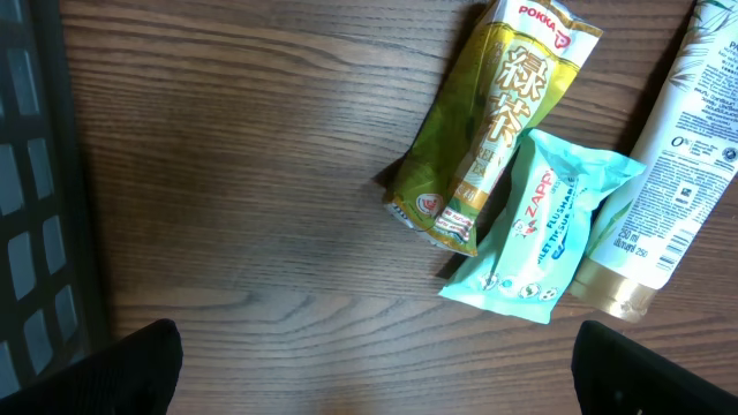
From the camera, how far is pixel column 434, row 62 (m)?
0.218 meters.
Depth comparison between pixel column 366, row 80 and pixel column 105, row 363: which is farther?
Pixel column 366, row 80.
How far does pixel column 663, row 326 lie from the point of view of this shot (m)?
0.292 meters.
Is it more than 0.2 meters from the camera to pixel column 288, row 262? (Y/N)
Y.
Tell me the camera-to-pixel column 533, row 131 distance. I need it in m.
0.216 meters.
